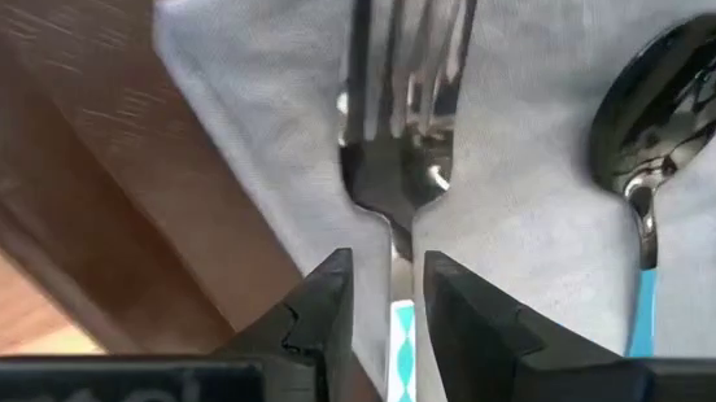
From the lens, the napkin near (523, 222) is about 12 centimeters away.
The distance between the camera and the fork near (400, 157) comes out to 10 centimeters.
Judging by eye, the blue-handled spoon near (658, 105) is 10 centimeters from the camera.
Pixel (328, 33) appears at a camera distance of 9 centimeters.
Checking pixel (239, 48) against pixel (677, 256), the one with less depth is pixel (239, 48).
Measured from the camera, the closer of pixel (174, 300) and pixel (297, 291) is pixel (297, 291).
